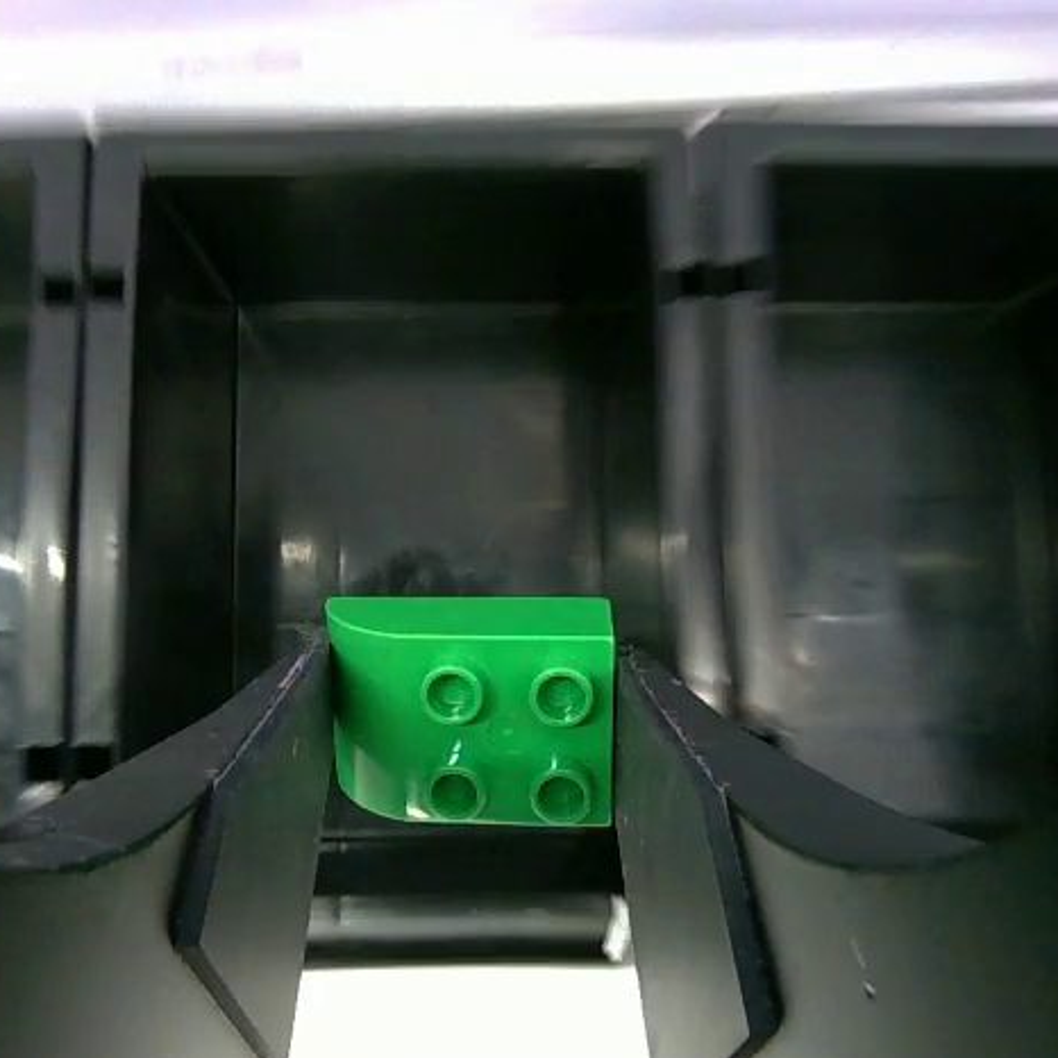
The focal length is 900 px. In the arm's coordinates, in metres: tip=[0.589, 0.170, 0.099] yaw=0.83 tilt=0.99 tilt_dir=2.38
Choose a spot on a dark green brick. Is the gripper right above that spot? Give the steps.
Dark green brick: pixel (473, 709)
Spot straight below the gripper: (469, 666)
Offset right in the image ≈ 0.000 m
Offset up in the image ≈ -0.005 m
Image right, in the arm's axes = (cos(yaw), sin(yaw)) = (cos(0.83), sin(0.83)) = (0.675, 0.738)
Image up, in the arm's axes = (-sin(yaw), cos(yaw)) = (-0.738, 0.675)
Move = offset right × image right + offset up × image up = 0.000 × (0.675, 0.738) + (-0.005) × (-0.738, 0.675) = (0.004, -0.003) m
Target = tip + move = (0.589, 0.170) + (0.004, -0.003) = (0.593, 0.167) m
Length of the move = √(0.004² + (-0.003)²) = 0.005 m
Lined up (within 0.02 m)? 0.005 < 0.02, so yes
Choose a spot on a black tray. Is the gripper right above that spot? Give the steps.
Black tray: pixel (409, 160)
Spot straight below the gripper: (469, 666)
Offset right in the image ≈ -0.010 m
Offset up in the image ≈ 0.099 m
Image right, in the arm's axes = (cos(yaw), sin(yaw)) = (cos(0.83), sin(0.83)) = (0.675, 0.738)
Image up, in the arm's axes = (-sin(yaw), cos(yaw)) = (-0.738, 0.675)
Move = offset right × image right + offset up × image up = -0.010 × (0.675, 0.738) + 0.099 × (-0.738, 0.675) = (-0.080, 0.059) m
Target = tip + move = (0.589, 0.170) + (-0.080, 0.059) = (0.509, 0.229) m
Length of the move = √((-0.080)² + 0.059²) = 0.099 m
Lined up (within 0.02 m)? 0.099 ≥ 0.02, so no
